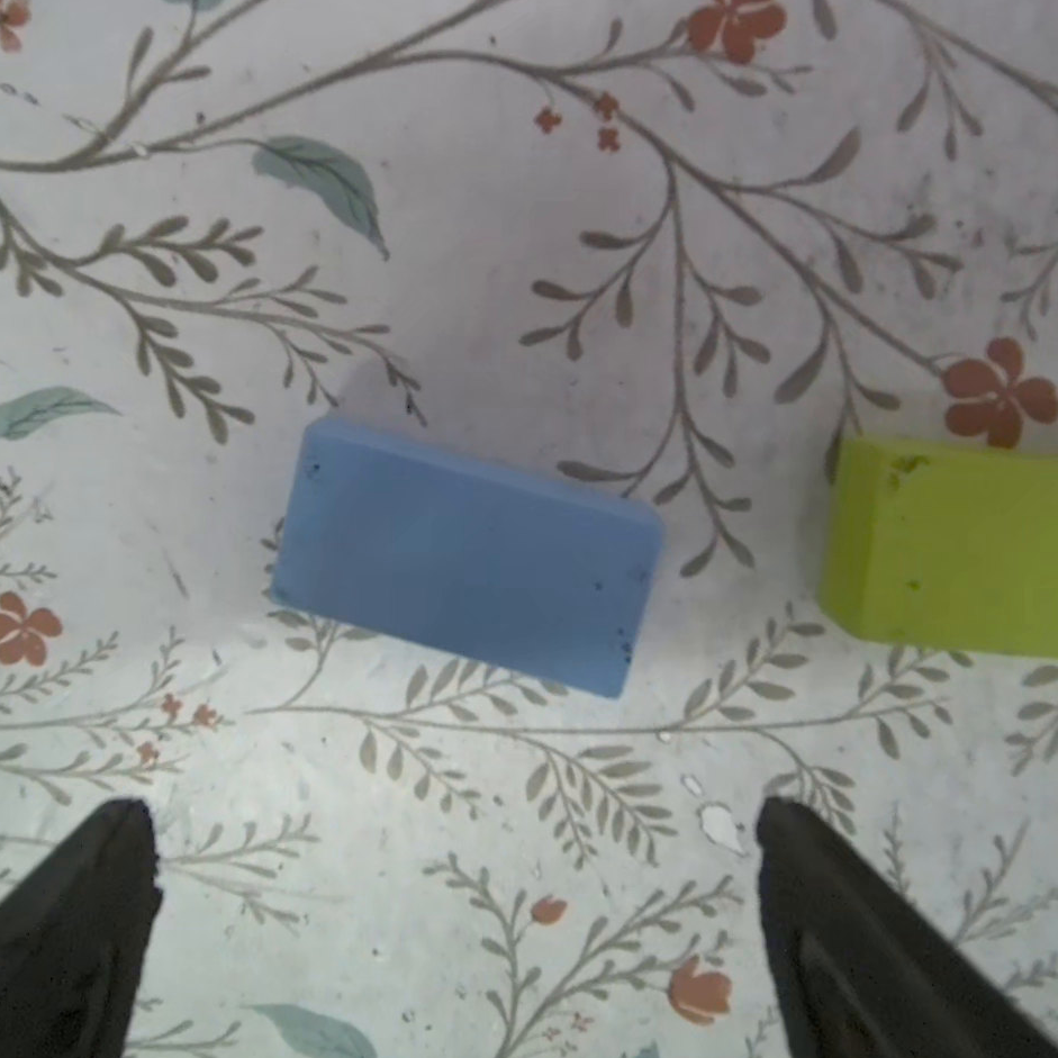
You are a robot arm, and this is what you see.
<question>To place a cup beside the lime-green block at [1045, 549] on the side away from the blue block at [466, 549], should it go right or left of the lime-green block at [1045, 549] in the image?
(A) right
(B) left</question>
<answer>(A) right</answer>
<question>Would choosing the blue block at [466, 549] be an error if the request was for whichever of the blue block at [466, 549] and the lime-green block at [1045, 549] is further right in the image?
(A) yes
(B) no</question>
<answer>(A) yes</answer>
